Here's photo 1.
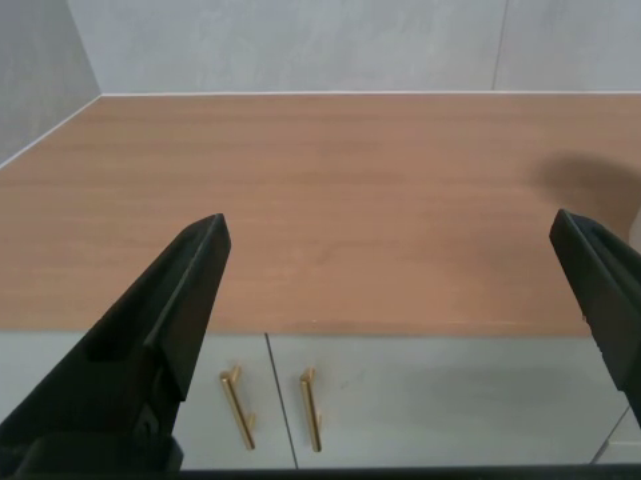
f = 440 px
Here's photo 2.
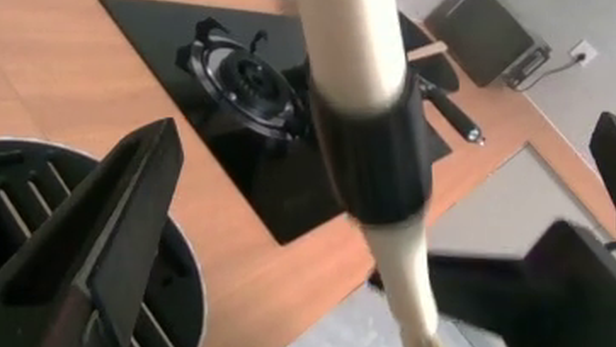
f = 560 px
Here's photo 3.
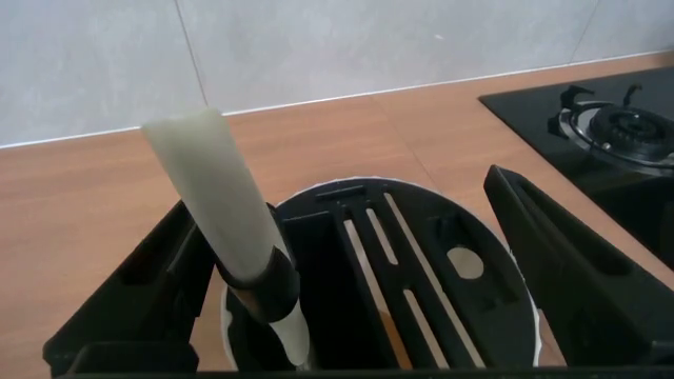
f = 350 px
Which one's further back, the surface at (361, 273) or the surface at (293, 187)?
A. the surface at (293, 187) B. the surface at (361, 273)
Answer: A.
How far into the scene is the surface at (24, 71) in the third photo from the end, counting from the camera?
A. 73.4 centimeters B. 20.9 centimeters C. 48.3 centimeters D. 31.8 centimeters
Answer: A.
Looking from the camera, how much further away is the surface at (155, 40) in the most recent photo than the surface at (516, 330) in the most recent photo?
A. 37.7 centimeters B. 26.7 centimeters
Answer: A.
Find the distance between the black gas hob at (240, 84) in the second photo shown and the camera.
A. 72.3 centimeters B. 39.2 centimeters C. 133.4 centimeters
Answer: A.
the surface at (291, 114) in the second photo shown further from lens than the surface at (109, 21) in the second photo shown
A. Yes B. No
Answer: A.
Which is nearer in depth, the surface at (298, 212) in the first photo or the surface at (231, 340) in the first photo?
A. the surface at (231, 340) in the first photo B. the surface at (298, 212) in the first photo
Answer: A.
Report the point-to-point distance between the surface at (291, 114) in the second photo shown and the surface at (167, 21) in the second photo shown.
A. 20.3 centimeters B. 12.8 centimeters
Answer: A.
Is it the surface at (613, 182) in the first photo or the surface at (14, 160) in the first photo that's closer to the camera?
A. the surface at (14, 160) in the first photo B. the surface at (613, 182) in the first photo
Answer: B.
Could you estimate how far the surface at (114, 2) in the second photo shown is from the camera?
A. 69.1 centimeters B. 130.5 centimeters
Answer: A.
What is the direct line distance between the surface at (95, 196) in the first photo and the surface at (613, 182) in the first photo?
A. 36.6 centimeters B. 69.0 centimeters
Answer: B.
